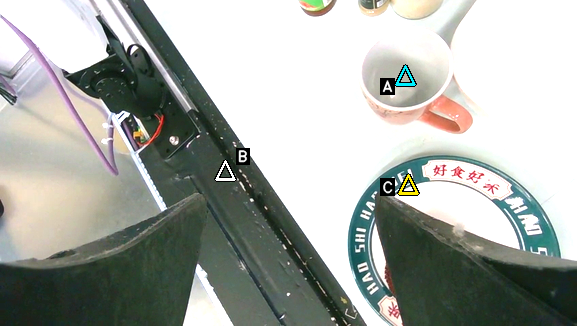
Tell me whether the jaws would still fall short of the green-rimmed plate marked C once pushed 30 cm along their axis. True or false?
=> false
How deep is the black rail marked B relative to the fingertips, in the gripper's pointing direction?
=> 17.6 cm
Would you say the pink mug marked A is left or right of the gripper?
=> right
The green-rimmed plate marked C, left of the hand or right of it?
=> right
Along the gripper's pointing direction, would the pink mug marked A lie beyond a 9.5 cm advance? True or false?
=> true
